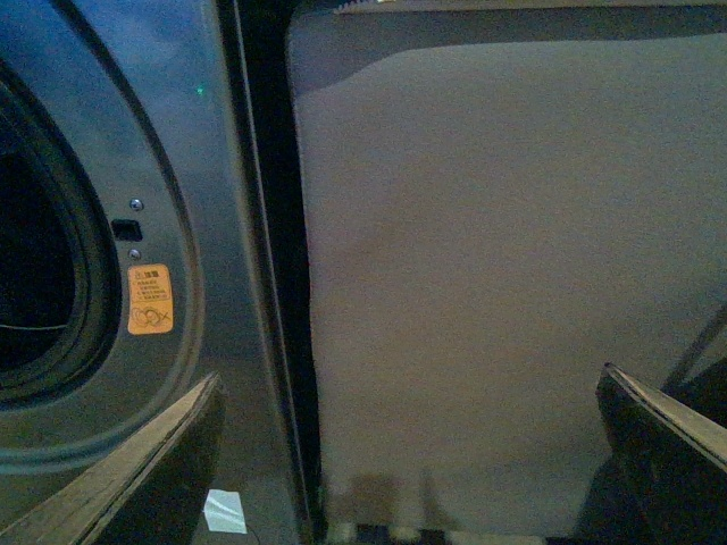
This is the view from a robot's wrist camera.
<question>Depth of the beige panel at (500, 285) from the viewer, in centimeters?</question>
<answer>31.0 cm</answer>
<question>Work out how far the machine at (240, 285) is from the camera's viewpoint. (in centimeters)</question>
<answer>31.7 cm</answer>
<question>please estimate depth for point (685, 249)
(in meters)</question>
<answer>0.286 m</answer>
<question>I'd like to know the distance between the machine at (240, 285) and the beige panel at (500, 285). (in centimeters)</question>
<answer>18.0 cm</answer>
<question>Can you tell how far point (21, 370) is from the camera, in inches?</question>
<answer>15.2 in</answer>
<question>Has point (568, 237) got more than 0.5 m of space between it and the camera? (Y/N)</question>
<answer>N</answer>
